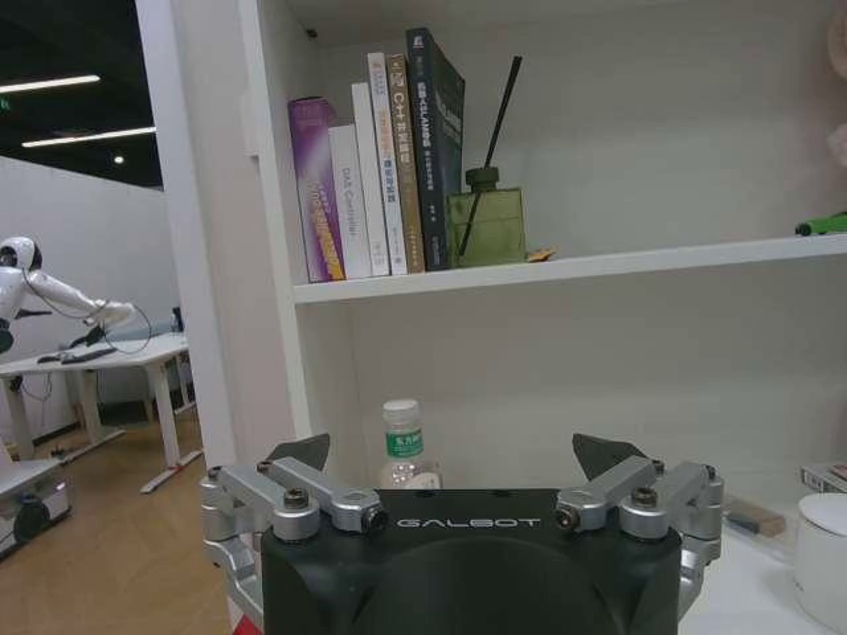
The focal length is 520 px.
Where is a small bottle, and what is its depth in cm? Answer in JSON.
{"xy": [406, 470], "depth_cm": 57.2}
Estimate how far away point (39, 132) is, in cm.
587.1
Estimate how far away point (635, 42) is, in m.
0.704
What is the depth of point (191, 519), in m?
2.450
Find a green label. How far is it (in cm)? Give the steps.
Position in the image: (401, 443)
Edges: (386, 446), (420, 443)
Size in the image = √((420 − 386)² + (446 − 443)²) = 34 px
Real size ≈ 3.8 cm
Distance = focal length × real size ÷ size in the image = 520 × 3.8 ÷ 34 = 58.1 cm
